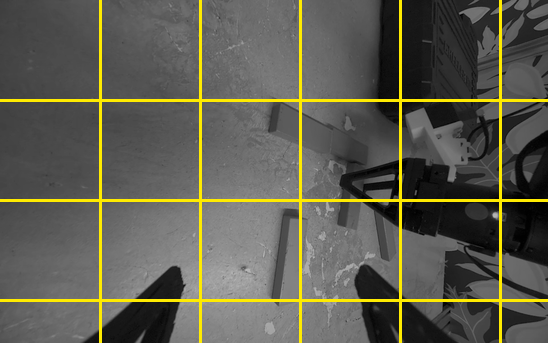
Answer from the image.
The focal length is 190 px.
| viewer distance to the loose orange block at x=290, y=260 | 21.2 cm. |
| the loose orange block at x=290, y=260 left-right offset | Right by 2.1 cm. |
